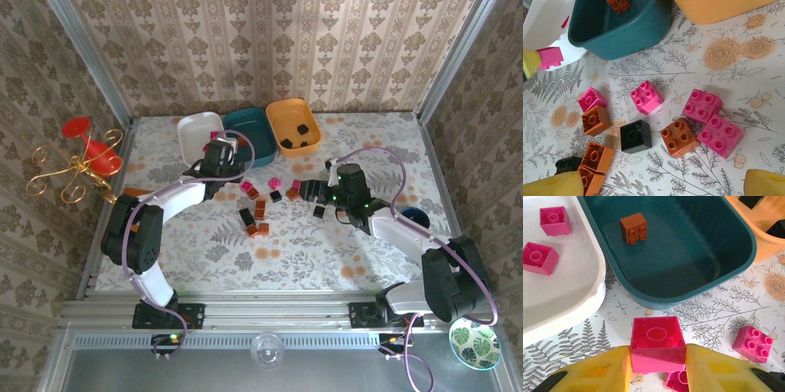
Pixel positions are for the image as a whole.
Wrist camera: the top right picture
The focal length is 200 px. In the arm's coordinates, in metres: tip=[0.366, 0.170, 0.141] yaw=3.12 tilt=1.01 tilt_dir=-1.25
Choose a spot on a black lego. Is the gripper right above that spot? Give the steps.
Black lego: pixel (635, 135)
Where the gripper would land: (725, 194)
Offset right in the image: about -0.088 m
Offset up in the image: about 0.066 m
Image right, in the arm's axes = (cos(yaw), sin(yaw)) = (cos(3.12), sin(3.12)) = (-1.000, 0.022)
Image up, in the arm's axes = (-sin(yaw), cos(yaw)) = (-0.022, -1.000)
Move = offset right * image right + offset up * image up = -0.088 * (-1.000, 0.022) + 0.066 * (-0.022, -1.000) = (0.087, -0.068) m
New position = tip + move = (0.366, 0.170) + (0.087, -0.068) = (0.453, 0.102) m
Distance to move = sqrt(0.087^2 + (-0.068)^2) = 0.110 m
Lined up (within 0.02 m)? 0.110 >= 0.02, so no
